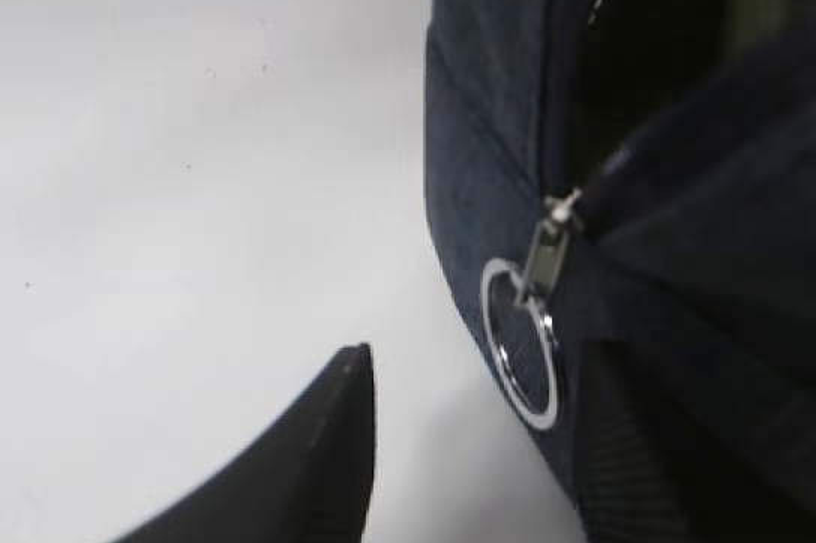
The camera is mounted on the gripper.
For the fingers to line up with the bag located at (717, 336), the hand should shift 3.3 cm right.
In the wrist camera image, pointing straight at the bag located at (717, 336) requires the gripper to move up.
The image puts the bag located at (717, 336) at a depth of 10.1 cm.
